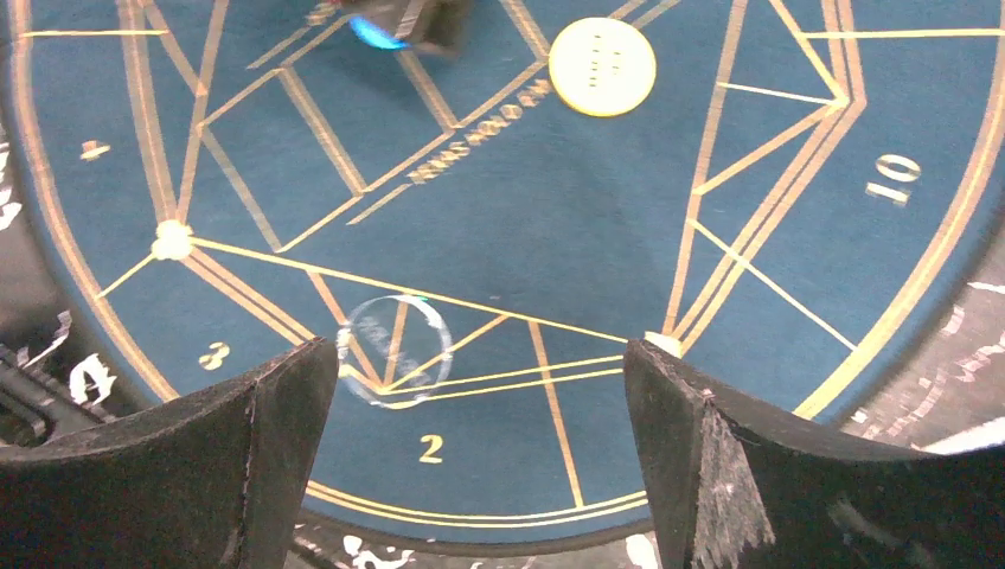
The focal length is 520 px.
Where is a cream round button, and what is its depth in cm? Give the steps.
Location: (601, 58)
Edge pixels: (549, 67), (655, 67)
Apparent size = 655 - 549 = 106 px
Actual size ≈ 5.5 cm
Distance = focal length × actual size / apparent size = 520 × 5.5 / 106 = 27.0 cm
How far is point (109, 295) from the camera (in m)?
0.32
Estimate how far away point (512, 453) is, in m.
0.29
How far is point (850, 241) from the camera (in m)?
0.26
